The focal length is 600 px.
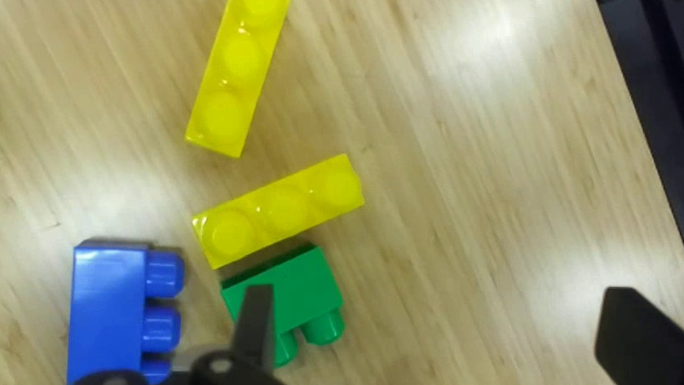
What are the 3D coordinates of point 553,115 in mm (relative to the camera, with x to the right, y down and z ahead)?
(140, -50, 403)

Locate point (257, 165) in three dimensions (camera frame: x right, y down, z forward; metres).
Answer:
(-0.051, -0.016, 0.361)

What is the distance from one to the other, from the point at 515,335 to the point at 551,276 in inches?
1.85

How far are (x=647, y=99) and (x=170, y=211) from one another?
1.213 feet

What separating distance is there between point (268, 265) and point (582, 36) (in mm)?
255

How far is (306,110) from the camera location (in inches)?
14.43

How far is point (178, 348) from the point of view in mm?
356

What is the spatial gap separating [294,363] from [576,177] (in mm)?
225

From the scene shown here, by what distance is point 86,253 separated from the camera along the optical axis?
1.030ft

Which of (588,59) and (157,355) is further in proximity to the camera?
(588,59)

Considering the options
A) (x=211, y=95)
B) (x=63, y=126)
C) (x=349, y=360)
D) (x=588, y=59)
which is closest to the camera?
(x=211, y=95)

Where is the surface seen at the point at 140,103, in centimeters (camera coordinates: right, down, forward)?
(-11.5, -5.1, 34.5)

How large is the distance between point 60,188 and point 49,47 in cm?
7.7

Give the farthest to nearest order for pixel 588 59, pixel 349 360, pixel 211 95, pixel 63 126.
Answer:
1. pixel 588 59
2. pixel 349 360
3. pixel 63 126
4. pixel 211 95

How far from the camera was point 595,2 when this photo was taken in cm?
40.9

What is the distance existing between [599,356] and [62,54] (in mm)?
310

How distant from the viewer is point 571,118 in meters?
0.406

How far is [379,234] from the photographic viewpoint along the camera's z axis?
1.242ft

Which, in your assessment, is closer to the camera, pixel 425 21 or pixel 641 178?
pixel 425 21

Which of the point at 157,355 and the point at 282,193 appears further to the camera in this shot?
the point at 157,355

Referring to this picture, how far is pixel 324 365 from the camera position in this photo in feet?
1.232

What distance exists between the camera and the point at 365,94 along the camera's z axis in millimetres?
374

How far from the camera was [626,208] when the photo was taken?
41.8cm
